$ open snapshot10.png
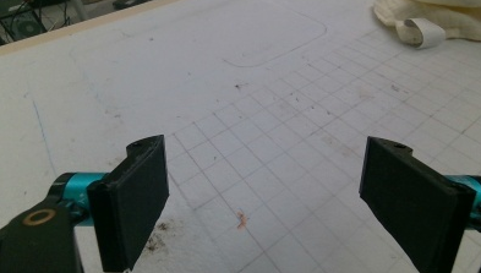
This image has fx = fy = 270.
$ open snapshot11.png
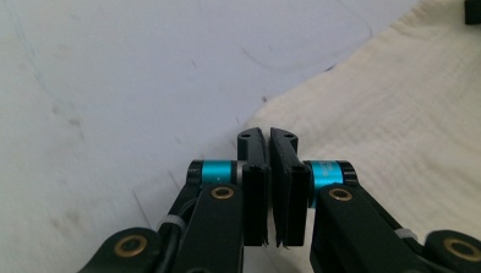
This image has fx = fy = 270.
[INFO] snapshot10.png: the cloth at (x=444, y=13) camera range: 0.286 m
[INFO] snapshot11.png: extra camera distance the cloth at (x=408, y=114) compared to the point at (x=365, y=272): 0.142 m
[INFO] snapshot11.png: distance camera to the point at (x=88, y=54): 0.176 m
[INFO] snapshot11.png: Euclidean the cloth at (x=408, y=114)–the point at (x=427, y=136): 0.020 m
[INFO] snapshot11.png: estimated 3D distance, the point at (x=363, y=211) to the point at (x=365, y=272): 0.019 m
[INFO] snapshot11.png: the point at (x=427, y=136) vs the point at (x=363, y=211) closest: the point at (x=363, y=211)
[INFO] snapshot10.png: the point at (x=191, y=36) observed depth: 0.337 m
